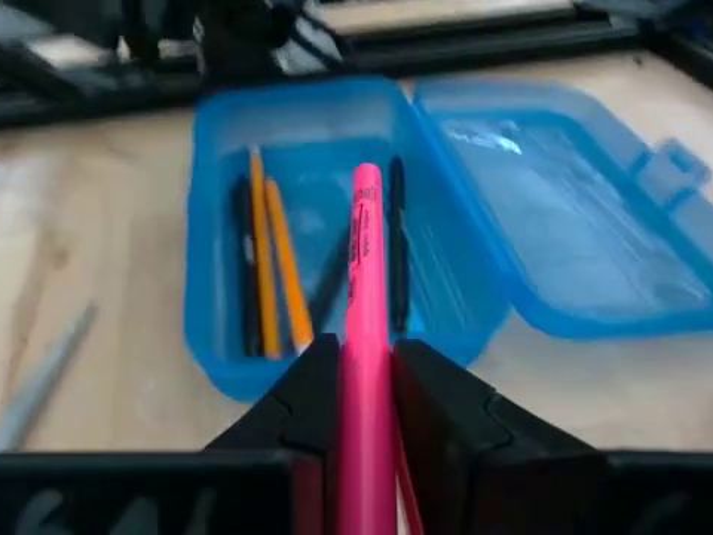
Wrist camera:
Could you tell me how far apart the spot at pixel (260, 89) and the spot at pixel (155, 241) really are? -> ~12.3 cm.
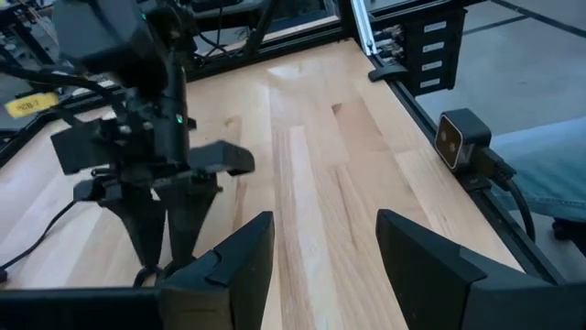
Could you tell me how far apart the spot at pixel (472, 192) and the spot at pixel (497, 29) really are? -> ~286.3 cm.
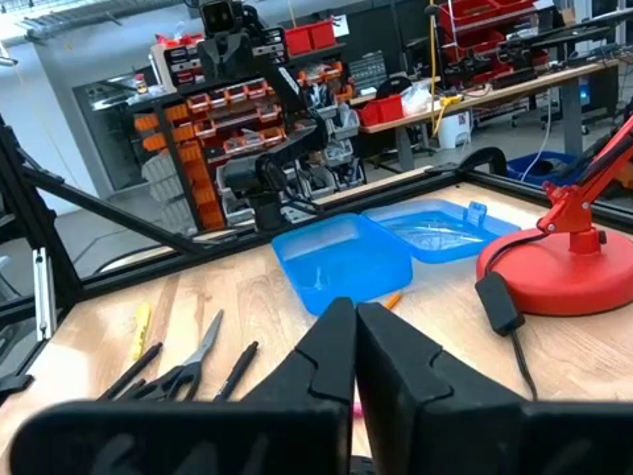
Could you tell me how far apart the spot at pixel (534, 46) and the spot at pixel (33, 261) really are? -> ~357.6 cm.
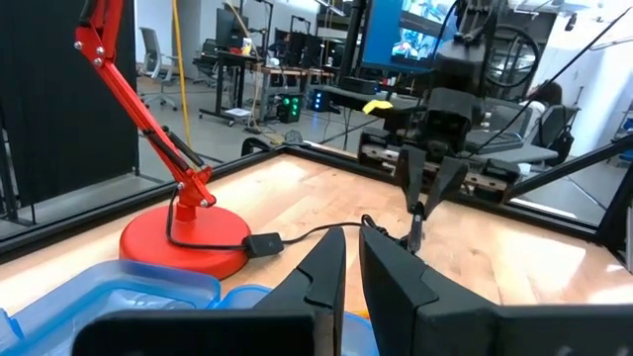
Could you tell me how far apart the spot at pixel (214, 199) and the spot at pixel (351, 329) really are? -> ~21.5 cm.
